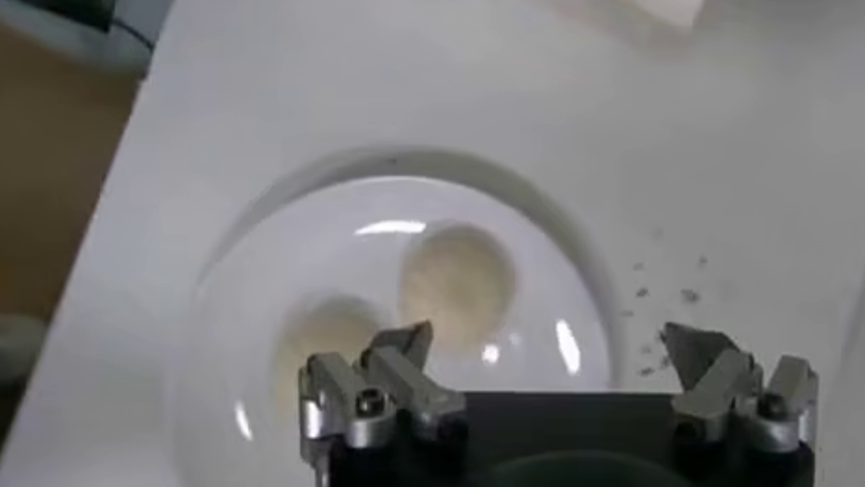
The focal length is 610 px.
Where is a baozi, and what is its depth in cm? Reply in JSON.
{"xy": [462, 278], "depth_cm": 44.6}
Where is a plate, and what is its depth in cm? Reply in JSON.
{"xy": [236, 312], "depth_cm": 42.0}
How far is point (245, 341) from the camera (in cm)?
42.4
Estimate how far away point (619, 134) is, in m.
0.466
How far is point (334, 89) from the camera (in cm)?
43.9
